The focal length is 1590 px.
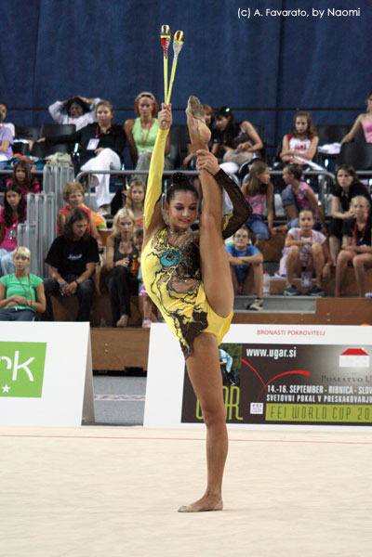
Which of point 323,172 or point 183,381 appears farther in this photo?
point 323,172

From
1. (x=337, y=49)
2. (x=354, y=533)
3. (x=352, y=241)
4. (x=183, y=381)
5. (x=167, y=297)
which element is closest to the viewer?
(x=354, y=533)

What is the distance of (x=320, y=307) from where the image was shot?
15.0 meters

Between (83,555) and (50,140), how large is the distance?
15.6 metres

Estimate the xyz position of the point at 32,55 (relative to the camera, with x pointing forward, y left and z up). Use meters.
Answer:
(23.91, 2.31, 3.35)

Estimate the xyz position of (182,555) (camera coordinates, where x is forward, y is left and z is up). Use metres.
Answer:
(4.89, 0.01, -0.85)

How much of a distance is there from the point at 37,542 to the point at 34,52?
19.3m

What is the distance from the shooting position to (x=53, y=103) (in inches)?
897

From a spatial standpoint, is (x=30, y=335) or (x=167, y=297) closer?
(x=167, y=297)

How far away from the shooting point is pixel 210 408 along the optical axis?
644 centimetres

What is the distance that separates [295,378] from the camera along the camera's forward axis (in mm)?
10758

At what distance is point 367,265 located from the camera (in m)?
15.9

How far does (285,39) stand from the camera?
22453mm

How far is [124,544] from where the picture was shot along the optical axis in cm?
519

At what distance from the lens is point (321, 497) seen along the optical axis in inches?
267

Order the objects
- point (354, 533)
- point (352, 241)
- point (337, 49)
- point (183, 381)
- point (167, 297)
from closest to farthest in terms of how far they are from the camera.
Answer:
point (354, 533) → point (167, 297) → point (183, 381) → point (352, 241) → point (337, 49)

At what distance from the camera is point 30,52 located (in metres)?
23.9

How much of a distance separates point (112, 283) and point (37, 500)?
9302 millimetres

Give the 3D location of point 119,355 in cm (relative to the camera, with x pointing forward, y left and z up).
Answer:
(1502, 63, -72)

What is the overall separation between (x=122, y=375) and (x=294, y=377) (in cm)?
485

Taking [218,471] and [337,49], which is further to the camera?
[337,49]

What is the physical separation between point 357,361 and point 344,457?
2178 millimetres

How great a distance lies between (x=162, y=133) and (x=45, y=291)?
8.91m
